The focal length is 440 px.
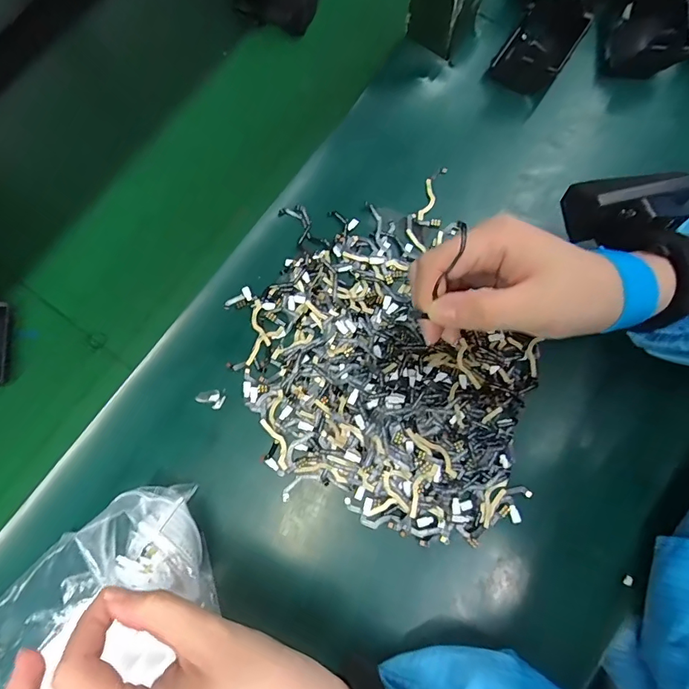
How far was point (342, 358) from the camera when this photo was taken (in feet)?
1.041

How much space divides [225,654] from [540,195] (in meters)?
0.370

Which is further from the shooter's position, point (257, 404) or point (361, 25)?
point (361, 25)

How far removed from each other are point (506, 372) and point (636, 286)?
10.0cm

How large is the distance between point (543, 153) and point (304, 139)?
200 mm

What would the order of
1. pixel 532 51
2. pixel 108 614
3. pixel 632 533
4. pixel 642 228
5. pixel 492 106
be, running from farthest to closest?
pixel 492 106, pixel 532 51, pixel 632 533, pixel 642 228, pixel 108 614

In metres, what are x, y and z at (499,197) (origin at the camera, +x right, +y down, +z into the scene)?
(0.122, -0.117, 0.363)

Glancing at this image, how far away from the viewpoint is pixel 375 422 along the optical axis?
30.2 cm

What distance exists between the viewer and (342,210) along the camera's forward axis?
0.355 metres

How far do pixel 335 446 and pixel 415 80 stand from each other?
309mm

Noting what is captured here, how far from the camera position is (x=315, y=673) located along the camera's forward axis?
202mm

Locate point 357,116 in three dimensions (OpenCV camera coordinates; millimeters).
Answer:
(10, -192, 381)

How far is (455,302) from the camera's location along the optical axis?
23.6 cm

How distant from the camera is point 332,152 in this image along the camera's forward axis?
1.253ft

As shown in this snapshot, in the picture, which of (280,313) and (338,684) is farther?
(280,313)

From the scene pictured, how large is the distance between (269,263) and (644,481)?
30.9 cm

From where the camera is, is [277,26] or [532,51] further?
[277,26]

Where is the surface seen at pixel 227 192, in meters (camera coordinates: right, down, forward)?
(-0.107, -0.137, 0.399)

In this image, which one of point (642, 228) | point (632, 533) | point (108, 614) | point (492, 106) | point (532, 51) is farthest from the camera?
point (492, 106)

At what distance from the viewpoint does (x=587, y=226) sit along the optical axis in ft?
0.953

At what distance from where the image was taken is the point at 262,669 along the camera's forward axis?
0.191 metres

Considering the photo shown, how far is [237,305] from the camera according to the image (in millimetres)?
334

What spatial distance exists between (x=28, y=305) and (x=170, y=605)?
0.272 m
